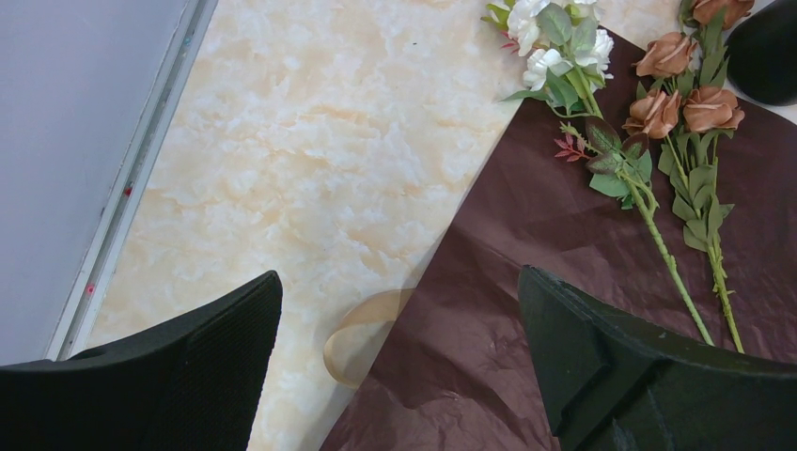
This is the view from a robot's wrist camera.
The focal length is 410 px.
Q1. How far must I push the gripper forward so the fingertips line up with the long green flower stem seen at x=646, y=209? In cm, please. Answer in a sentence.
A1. The fingertips would draw level with the long green flower stem seen at x=646, y=209 after a forward move of 15.7 centimeters.

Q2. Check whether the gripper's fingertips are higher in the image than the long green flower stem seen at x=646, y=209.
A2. No.

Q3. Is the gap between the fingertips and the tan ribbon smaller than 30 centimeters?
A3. yes

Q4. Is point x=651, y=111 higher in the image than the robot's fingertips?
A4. Yes.

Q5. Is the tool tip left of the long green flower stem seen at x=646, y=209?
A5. yes

